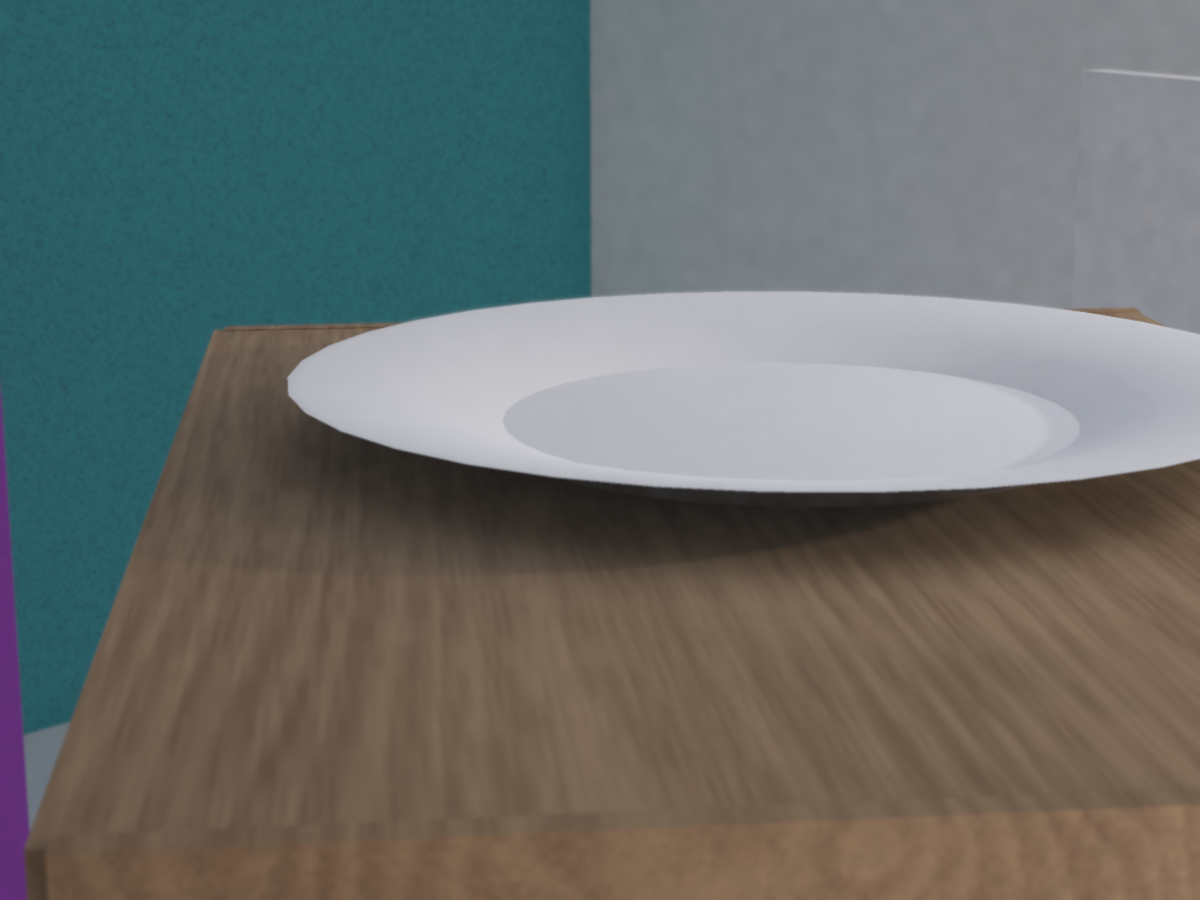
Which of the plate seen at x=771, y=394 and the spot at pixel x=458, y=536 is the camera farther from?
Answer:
plate seen at x=771, y=394
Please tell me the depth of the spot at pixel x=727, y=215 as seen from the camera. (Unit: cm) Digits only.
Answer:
429.7
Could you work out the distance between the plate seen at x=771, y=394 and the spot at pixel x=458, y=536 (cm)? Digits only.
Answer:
14.8
